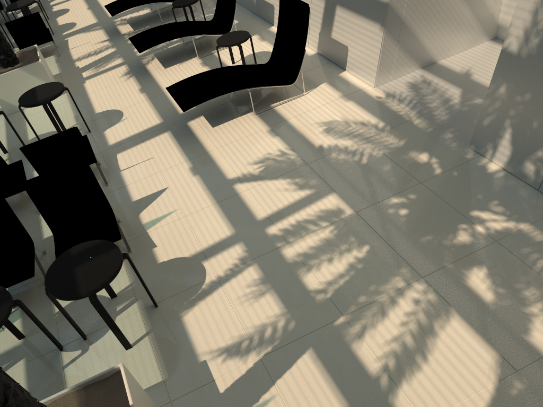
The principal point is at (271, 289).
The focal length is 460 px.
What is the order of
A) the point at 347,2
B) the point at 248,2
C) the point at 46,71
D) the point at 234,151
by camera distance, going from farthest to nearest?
the point at 248,2 → the point at 46,71 → the point at 347,2 → the point at 234,151

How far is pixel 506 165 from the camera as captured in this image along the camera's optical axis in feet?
16.1

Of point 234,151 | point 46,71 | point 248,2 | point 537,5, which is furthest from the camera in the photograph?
point 248,2

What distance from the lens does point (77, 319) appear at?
464 centimetres

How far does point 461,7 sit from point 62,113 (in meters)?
6.50

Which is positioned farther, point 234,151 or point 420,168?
point 234,151

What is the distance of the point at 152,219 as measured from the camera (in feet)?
18.1

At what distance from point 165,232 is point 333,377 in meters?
2.71

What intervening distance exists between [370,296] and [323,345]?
25.9 inches

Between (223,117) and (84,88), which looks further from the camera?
(84,88)

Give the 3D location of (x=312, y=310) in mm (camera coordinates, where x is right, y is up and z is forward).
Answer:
(367, -193, 4179)

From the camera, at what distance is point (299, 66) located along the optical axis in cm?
653

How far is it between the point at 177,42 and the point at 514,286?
324 inches

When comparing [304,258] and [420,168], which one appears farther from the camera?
[420,168]

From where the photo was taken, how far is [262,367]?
388cm

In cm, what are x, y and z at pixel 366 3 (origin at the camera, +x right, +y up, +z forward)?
(128, 389, 628)

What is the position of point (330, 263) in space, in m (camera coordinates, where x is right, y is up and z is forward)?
(0.57, 0.25, 4.52)

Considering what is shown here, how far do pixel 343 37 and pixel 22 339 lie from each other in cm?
606

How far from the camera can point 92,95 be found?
8.27 meters

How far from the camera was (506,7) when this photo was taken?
6561 millimetres

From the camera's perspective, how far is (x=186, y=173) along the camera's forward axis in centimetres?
604

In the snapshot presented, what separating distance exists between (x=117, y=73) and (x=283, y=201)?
5.52 meters

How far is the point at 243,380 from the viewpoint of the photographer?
3.83 metres
